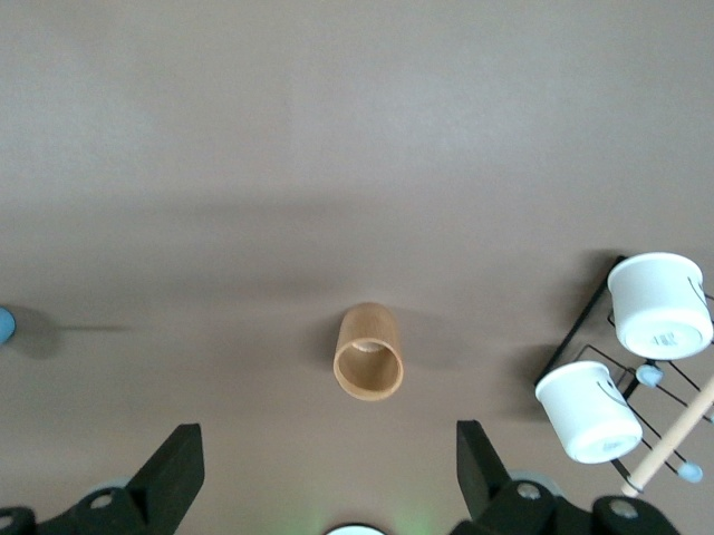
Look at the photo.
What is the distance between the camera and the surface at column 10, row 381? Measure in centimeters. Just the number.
66.0

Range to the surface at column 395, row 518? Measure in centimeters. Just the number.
72.1

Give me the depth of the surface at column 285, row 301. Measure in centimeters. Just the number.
61.8

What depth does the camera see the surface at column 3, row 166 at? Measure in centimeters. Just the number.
57.1

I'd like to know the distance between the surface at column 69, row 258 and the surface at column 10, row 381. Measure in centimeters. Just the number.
23.6

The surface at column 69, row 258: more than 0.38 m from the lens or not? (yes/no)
yes

